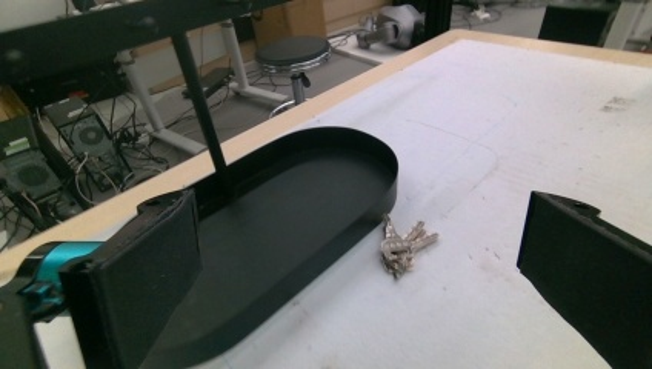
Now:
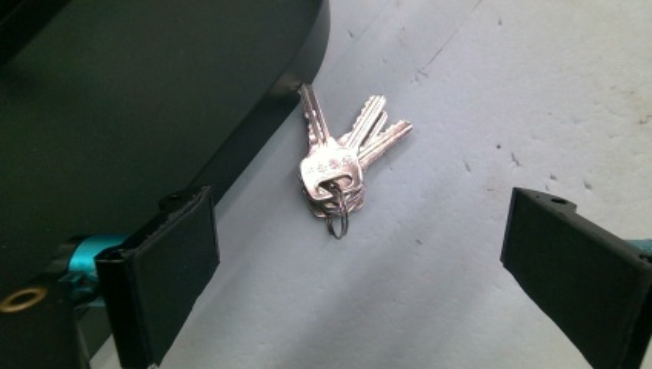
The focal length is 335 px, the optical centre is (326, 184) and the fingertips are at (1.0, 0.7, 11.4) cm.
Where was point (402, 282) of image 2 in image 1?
[435, 307]
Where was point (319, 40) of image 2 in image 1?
[391, 197]
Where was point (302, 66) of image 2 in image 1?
[382, 206]
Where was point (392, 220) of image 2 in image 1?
[429, 277]
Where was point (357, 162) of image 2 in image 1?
[411, 246]
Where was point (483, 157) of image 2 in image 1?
[478, 253]
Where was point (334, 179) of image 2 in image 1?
[399, 251]
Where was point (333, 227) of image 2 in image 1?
[397, 276]
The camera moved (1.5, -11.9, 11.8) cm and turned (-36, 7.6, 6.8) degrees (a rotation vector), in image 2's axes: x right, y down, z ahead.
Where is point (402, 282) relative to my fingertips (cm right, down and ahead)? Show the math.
Match in image 1: (435, 307)
Lens distortion: small
Corrected for the turn = (435, 307) rotated by (36, -7.6, -6.8) degrees = (386, 78)
Shift in y = 78 - 282 = -204 px
Pixels from centre = 78 - 184 = -106 px
Depth = (focal length · move down - pixels from centre · move ahead) / shift = (335 · (-11.9) - (-106) · 11.8) / (-204) = (-3986.5 - (-1250.8)) / (-204) = -2735.7 / (-204) = 13.4 cm
Right of the camera = (x - centre x) · depth / focal length = (402 - 326) · 13.4 / 335 = 3.0 cm
Down from the camera = (y - centre y) · depth / focal length = (282 - 184) · 13.4 / 335 = 3.9 cm
From the fingertips = (right, down, depth) - fingertips = (3.0, 3.9, 13.4) - (1.0, 0.7, 11.4) = (2.0, 3.2, 2.0) cm
Would closing now pinch that exact spot? no
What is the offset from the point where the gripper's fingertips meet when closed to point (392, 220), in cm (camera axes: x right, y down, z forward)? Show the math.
Match in image 1: (429, 277)
Lens distortion: small
Corrected for the turn = (429, 277) rotated by (36, -7.6, -6.8) degrees = (381, 49)
Shift in y = 49 - 220 = -171 px
Pixels from centre = 49 - 184 = -135 px
Depth = (focal length · move down - pixels from centre · move ahead) / shift = (335 · (-11.9) - (-135) · 11.8) / (-171) = (-3986.5 - (-1593)) / (-171) = -2393.5 / (-171) = 14.0 cm
Right of the camera = (x - centre x) · depth / focal length = (392 - 326) · 14.0 / 335 = 2.8 cm
Down from the camera = (y - centre y) · depth / focal length = (220 - 184) · 14.0 / 335 = 1.5 cm
From the fingertips = (right, down, depth) - fingertips = (2.8, 1.5, 14.0) - (1.0, 0.7, 11.4) = (1.8, 0.8, 2.6) cm
Would closing now pinch that exact spot? no
